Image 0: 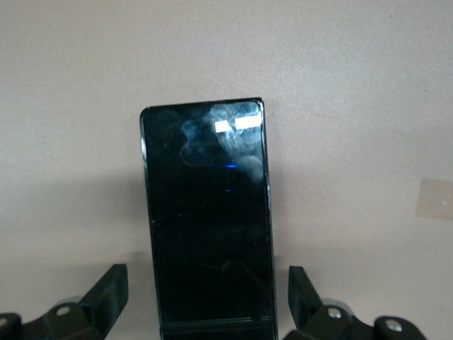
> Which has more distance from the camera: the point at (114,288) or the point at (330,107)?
point at (330,107)
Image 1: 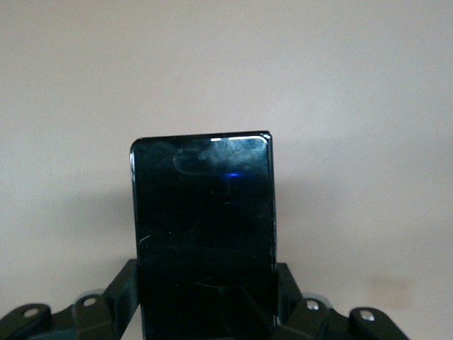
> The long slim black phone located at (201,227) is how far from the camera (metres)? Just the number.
0.134
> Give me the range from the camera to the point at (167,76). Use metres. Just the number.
0.203
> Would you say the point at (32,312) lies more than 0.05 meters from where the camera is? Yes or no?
yes
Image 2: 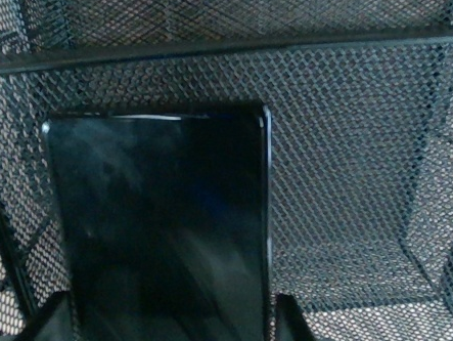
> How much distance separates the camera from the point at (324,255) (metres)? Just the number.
0.332
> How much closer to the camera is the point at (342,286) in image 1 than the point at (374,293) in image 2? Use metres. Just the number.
0.098
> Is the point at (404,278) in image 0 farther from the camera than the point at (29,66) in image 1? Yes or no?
no
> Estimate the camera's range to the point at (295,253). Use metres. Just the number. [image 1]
0.202
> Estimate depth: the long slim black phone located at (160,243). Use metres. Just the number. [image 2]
0.136
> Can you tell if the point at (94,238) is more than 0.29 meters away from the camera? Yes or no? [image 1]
no
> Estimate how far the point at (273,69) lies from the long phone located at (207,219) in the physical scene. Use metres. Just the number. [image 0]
0.097
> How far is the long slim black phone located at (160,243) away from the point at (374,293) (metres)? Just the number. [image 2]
0.219
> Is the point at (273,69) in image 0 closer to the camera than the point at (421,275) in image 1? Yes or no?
yes
